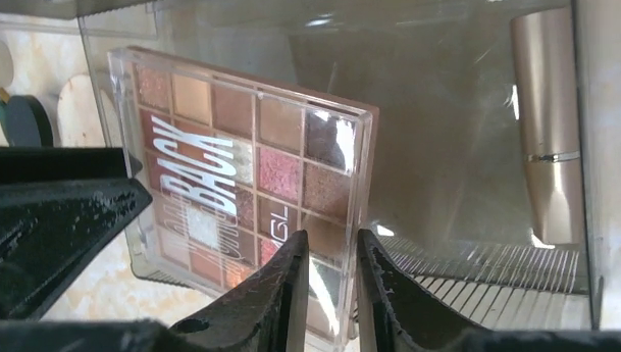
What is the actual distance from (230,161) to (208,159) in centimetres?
1.0

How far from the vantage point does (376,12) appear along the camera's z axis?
0.641 feet

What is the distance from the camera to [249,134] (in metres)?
0.149

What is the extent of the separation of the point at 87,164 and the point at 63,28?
230 mm

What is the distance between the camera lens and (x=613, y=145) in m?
0.150

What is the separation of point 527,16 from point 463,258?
0.340 ft

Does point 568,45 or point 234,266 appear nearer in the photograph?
point 568,45

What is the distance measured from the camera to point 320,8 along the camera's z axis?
0.212m

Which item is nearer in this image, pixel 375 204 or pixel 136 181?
pixel 136 181

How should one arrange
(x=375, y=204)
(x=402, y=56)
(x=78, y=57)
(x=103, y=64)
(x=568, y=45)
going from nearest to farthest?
(x=568, y=45)
(x=402, y=56)
(x=375, y=204)
(x=103, y=64)
(x=78, y=57)

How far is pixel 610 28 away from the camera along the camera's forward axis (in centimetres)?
14.4

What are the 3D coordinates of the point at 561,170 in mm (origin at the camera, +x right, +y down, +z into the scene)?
(85, -2, 142)

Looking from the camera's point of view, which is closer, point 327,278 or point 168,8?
point 327,278

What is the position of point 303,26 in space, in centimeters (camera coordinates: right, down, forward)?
(-0.3, -7.5, 22.1)

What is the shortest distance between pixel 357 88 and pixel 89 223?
12.5 centimetres

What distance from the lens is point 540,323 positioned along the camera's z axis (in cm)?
17.7

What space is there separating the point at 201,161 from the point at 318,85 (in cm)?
8.2

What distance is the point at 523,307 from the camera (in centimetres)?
18.0

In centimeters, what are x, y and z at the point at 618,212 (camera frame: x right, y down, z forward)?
(11.3, 1.3, 15.2)

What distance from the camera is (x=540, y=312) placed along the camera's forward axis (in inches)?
6.92

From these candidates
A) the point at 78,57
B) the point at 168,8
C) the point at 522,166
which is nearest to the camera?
the point at 522,166

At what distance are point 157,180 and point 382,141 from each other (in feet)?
0.326

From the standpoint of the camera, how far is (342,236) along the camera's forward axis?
145 mm
